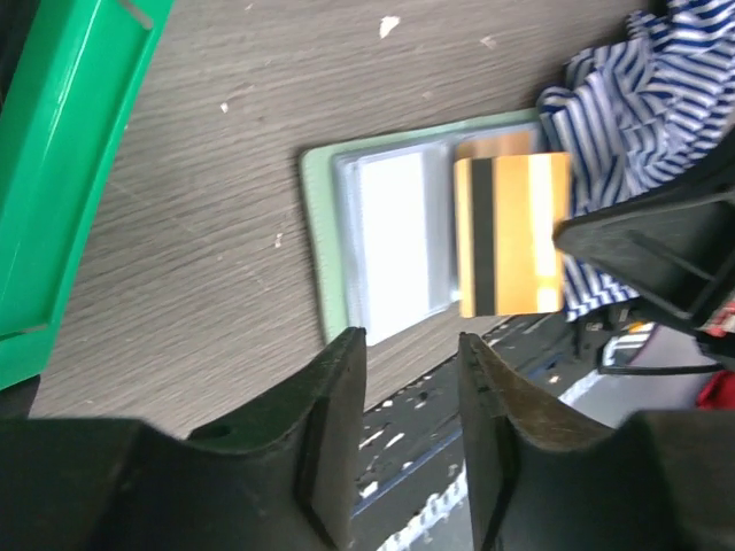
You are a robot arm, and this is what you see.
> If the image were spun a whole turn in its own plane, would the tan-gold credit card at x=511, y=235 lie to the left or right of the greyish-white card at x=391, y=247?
right
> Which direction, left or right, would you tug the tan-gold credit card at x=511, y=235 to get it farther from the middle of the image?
right
